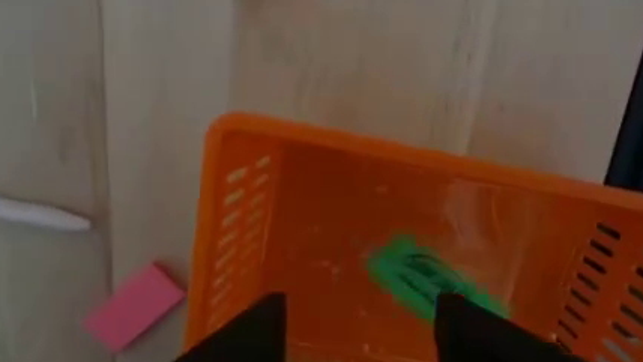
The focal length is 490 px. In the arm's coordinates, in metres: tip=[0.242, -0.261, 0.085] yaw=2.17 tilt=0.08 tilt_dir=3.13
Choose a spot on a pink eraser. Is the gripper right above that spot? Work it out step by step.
Pink eraser: at (147, 295)
Where the gripper would land: (337, 214)
Error right in the image ≈ -0.083 m
Error up in the image ≈ -0.037 m
Image right, in the arm's axes = (cos(yaw), sin(yaw)) = (cos(2.17), sin(2.17)) = (-0.564, 0.826)
Image up, in the arm's axes = (-sin(yaw), cos(yaw)) = (-0.826, -0.564)
Move = error right × image right + error up × image up = -0.083 × (-0.564, 0.826) + (-0.037) × (-0.826, -0.564) = (0.077, -0.048) m
Goal = tip + move = (0.242, -0.261) + (0.077, -0.048) = (0.319, -0.309) m
Length of the move = √(0.077² + (-0.048)²) = 0.091 m
Lined up (within 0.02 m)? 0.091 ≥ 0.02, so no
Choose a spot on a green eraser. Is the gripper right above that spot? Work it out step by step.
Green eraser: at (412, 274)
Where the gripper would land: (337, 214)
Error right in the image ≈ 0.029 m
Error up in the image ≈ -0.022 m
Image right, in the arm's axes = (cos(yaw), sin(yaw)) = (cos(2.17), sin(2.17)) = (-0.564, 0.826)
Image up, in the arm's axes = (-sin(yaw), cos(yaw)) = (-0.826, -0.564)
Move = error right × image right + error up × image up = 0.029 × (-0.564, 0.826) + (-0.022) × (-0.826, -0.564) = (0.002, 0.036) m
Goal = tip + move = (0.242, -0.261) + (0.002, 0.036) = (0.244, -0.225) m
Length of the move = √(0.002² + 0.036²) = 0.036 m
Lined up (within 0.02 m)? 0.036 ≥ 0.02, so no
